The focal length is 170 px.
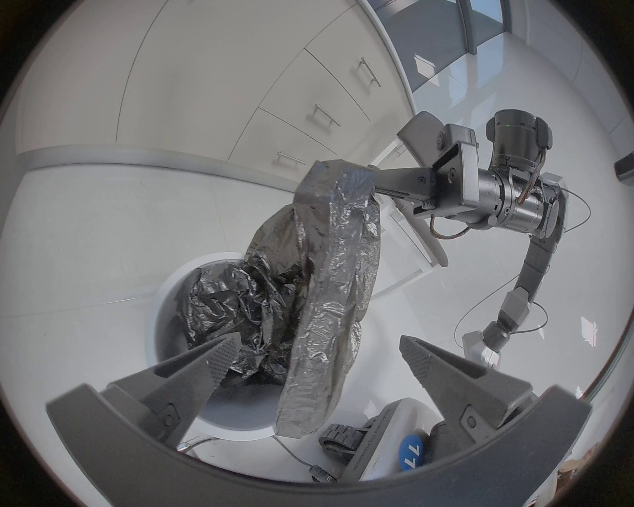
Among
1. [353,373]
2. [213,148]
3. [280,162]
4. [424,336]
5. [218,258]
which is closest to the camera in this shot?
[218,258]

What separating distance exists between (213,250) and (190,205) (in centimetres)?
18.2

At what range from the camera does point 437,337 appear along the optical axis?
1191 mm

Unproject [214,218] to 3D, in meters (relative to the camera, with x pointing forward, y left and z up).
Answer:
(0.513, 0.343, 0.121)

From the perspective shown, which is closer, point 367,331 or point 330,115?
point 330,115

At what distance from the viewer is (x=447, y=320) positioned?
1.149m

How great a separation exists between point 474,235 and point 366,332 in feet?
3.300

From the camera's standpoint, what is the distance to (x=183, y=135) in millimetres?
361

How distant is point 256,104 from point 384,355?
3.737ft

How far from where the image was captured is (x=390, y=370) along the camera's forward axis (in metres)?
0.709

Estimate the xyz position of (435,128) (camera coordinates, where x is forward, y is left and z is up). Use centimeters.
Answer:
(51.9, -49.1, 52.0)

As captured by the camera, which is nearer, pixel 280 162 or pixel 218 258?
pixel 218 258

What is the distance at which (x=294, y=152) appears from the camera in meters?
0.642

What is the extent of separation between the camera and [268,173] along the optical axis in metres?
0.748

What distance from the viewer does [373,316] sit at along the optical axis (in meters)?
0.847

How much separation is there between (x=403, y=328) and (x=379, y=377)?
502 millimetres

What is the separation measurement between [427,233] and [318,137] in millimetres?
554

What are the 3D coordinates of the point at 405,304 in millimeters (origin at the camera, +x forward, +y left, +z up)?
(1265, -720, -407)

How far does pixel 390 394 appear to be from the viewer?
2.010ft

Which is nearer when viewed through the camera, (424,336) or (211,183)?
(211,183)

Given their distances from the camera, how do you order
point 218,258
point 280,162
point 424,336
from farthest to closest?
point 424,336, point 280,162, point 218,258

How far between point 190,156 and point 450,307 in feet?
6.071

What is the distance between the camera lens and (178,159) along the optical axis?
0.457 meters
